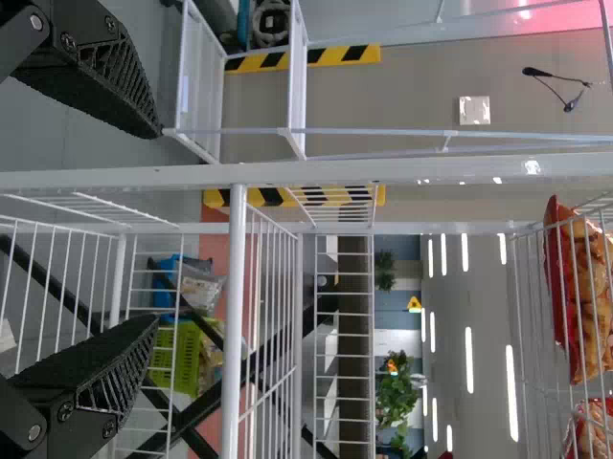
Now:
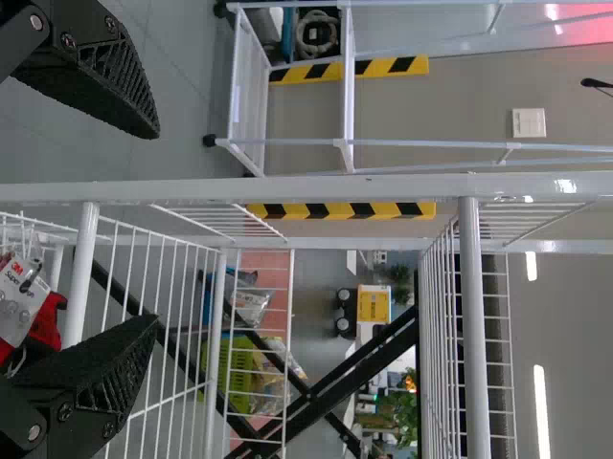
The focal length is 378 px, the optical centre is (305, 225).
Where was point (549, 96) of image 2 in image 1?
[493, 84]
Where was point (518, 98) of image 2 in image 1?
[465, 86]
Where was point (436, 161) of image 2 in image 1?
[390, 148]
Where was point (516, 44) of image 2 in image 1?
[463, 34]
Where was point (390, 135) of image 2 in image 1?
[345, 123]
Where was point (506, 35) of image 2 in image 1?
[453, 24]
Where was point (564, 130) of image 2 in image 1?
[506, 118]
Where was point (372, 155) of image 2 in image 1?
[323, 144]
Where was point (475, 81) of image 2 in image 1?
[425, 70]
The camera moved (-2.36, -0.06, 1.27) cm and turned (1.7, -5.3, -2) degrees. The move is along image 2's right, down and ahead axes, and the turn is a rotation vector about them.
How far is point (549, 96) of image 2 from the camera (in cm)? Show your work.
In image 1: (493, 84)
Lens distortion: small
Corrected for the turn = (493, 84) rotated by (-1.7, 5.3, 2) degrees = (541, 97)
Shift in x = 541 − 549 = -8 px, too small to triangulate
Depth by eye ≈ 153.3 cm
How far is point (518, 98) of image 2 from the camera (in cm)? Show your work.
In image 1: (465, 86)
Lens distortion: small
Corrected for the turn = (465, 86) rotated by (-1.7, 5.3, 2) degrees = (511, 99)
Shift in x = 511 − 518 = -7 px, too small to triangulate
Depth by eye ≈ 155.6 cm
